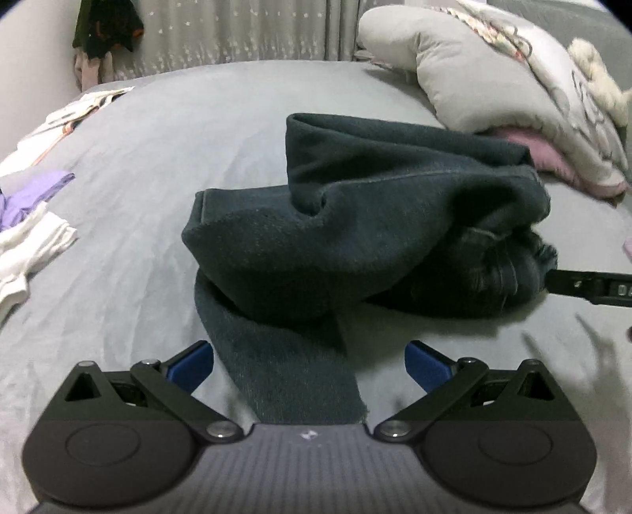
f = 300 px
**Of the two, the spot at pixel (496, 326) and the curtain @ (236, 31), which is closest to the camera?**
Should be the spot at pixel (496, 326).

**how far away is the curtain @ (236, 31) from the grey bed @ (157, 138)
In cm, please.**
Close to 192.3 cm.

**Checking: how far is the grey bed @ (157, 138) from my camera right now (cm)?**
46.0 cm, roughly.

